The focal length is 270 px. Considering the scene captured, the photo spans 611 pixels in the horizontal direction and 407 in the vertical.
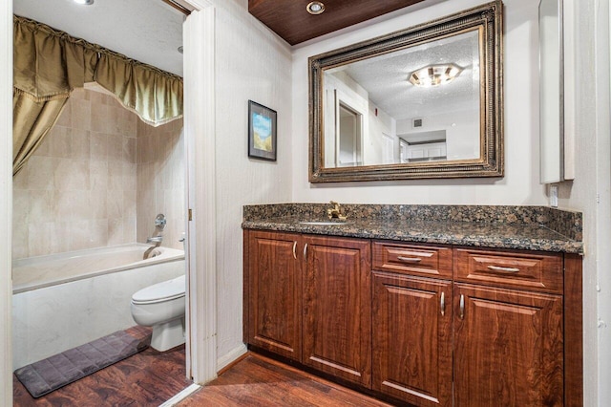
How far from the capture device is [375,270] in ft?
4.46

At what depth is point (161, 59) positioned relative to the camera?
261cm

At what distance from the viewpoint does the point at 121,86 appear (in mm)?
2471

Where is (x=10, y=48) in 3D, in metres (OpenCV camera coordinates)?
(-0.99, -0.52, 0.91)

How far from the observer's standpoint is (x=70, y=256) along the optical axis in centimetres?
279

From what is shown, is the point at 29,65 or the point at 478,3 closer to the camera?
the point at 478,3

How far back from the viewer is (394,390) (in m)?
1.32

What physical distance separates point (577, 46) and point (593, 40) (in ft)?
0.64

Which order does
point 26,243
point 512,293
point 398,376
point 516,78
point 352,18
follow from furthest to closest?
1. point 26,243
2. point 352,18
3. point 516,78
4. point 398,376
5. point 512,293

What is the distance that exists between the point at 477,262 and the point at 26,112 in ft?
10.3

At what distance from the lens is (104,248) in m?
3.08

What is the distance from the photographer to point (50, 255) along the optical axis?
2.69 m

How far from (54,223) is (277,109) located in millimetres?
2578

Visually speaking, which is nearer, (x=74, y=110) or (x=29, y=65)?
(x=29, y=65)

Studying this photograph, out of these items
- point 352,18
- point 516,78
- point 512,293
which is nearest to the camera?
point 512,293

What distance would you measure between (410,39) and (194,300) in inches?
84.8

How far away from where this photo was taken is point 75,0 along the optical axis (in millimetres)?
1818

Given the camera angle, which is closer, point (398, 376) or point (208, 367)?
point (398, 376)

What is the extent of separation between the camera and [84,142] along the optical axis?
2.96 meters

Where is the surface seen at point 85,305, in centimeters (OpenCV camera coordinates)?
(-164, 76, 202)

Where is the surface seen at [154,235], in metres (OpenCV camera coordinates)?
(-1.81, 0.38, 3.23)

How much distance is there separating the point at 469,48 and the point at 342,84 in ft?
2.82

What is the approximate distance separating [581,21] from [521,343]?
118 centimetres
